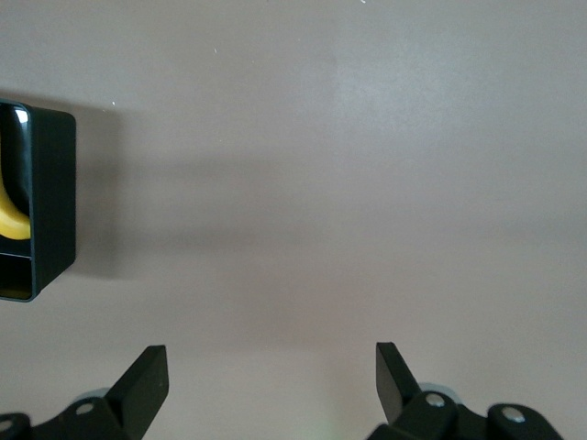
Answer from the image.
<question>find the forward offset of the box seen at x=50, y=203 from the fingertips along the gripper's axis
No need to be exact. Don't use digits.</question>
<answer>twenty-nine centimetres</answer>
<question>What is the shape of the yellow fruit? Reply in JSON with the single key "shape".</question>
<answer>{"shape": "curved"}</answer>
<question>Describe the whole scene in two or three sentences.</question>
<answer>A plain, pale grey surface fills most of the view. At the left edge, a dark container holding a yellow banana is partly cut off by the frame. Two black gripper fingers reach in from the bottom, with nothing held between them.</answer>
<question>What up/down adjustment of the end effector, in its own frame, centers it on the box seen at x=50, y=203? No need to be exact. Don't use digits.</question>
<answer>up five centimetres</answer>
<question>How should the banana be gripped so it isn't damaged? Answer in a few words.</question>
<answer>Gently, without squeezing hard.</answer>
